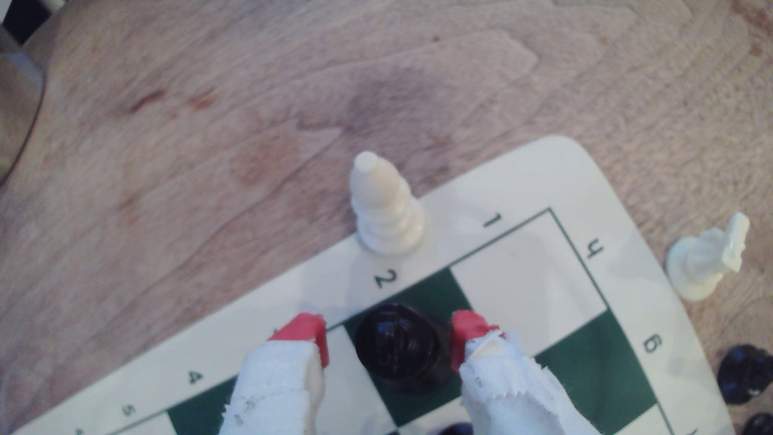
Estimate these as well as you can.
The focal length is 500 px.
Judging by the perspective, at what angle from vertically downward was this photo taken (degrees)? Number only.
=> 21
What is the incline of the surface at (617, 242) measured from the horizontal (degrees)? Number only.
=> 0
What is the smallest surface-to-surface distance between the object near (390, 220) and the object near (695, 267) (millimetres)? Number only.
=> 80
